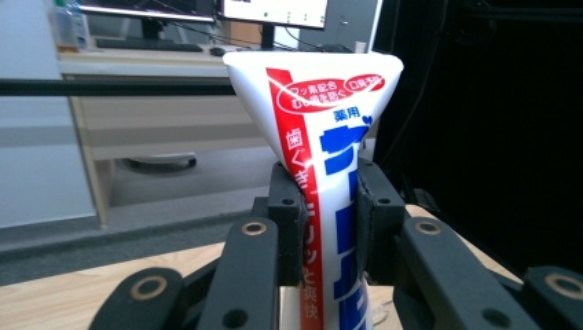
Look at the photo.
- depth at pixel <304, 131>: 0.09 meters
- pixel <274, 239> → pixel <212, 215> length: 1.50 meters
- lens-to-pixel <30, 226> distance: 1.26 meters
